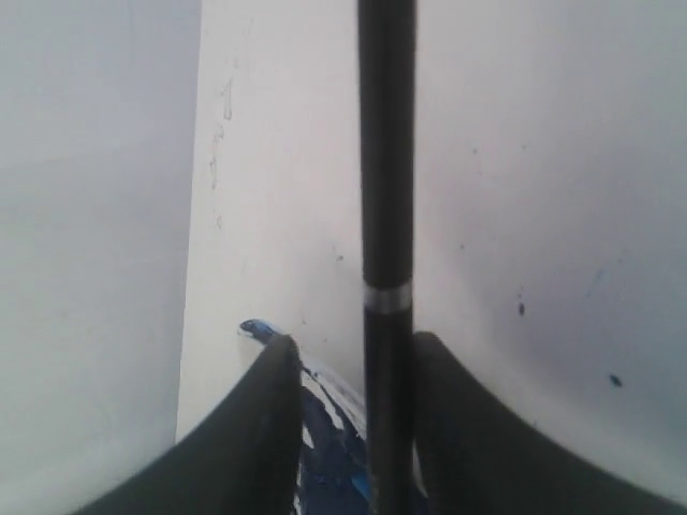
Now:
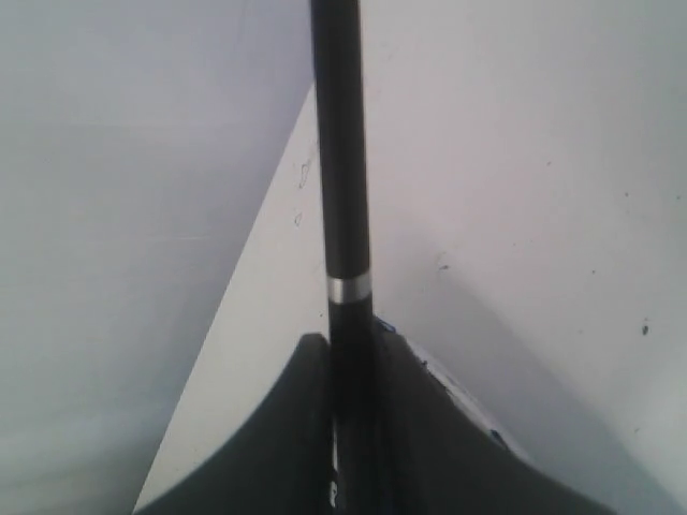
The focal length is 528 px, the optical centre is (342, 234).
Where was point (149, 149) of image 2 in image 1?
[70, 172]
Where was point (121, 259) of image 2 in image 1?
[76, 287]
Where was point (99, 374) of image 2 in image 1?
[91, 403]
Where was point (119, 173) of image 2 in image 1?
[45, 201]
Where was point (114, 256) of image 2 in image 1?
[67, 286]
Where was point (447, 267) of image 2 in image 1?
[342, 258]
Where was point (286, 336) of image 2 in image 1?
[231, 347]
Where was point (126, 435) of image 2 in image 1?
[138, 455]
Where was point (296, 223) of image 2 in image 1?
[218, 227]
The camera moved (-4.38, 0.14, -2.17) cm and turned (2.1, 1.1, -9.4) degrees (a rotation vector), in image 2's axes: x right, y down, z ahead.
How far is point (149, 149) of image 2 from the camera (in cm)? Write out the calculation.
Same point in image 1: (70, 172)
Lens distortion: small
Without the rotation = (70, 172) rotated by (-2.1, -1.1, 9.4) degrees = (71, 146)
Parallax in x = 71 − 149 = -78 px
Pixels from centre = 71 − 342 = -271 px
Depth = (focal length × move right − pixels from centre × move ahead) / parallax = (528 × (-4.38) − (-271) × (-2.17)) / (-78) = (-2312.64 − 588.07) / (-78) = -2900.71 / (-78) = 37.2 cm
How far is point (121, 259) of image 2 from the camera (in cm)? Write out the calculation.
Same point in image 1: (76, 287)
Lens distortion: small
Without the rotation = (76, 287) rotated by (-2.1, -1.1, 9.4) degrees = (56, 262)
Parallax in x = 56 − 121 = -65 px
Pixels from centre = 56 − 342 = -286 px
Depth = (focal length × move right − pixels from centre × move ahead) / parallax = (528 × (-4.38) − (-286) × (-2.17)) / (-65) = (-2312.64 − 620.62) / (-65) = -2933.26 / (-65) = 45.1 cm
